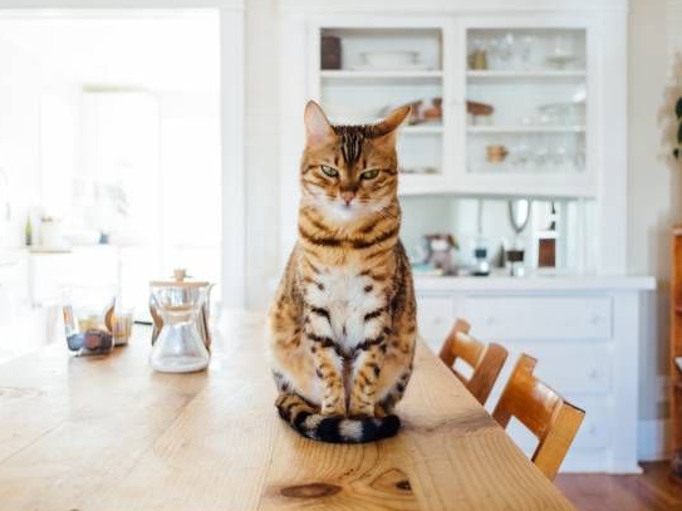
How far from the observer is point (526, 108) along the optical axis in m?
3.18

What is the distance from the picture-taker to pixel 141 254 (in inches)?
240

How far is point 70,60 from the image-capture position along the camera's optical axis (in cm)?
534

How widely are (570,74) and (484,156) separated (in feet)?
1.82

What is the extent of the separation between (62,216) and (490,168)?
3937 mm

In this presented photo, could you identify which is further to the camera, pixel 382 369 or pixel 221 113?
pixel 221 113

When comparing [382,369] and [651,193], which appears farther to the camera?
[651,193]

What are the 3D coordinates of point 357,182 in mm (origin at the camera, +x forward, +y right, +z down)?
(797, 20, -88)

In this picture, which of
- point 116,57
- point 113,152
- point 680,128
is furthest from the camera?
point 113,152

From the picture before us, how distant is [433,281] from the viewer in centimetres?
281

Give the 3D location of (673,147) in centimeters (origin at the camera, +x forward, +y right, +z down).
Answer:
(310, 157, -51)

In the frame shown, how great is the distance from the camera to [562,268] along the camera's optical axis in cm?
323

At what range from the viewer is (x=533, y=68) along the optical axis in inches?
123

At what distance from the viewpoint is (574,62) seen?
123 inches

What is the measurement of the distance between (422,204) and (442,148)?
1.08ft

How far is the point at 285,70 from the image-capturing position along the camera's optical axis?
10.0 ft

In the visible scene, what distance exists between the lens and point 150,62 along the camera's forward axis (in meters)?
5.43

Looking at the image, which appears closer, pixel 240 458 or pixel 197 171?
pixel 240 458

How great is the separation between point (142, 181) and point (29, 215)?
1.38 m

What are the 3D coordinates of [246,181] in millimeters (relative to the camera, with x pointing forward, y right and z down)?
(3092, -441, -347)

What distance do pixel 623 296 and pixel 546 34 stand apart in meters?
1.30

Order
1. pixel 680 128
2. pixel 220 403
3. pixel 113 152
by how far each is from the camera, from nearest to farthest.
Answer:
pixel 220 403 → pixel 680 128 → pixel 113 152

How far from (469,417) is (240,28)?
258 centimetres
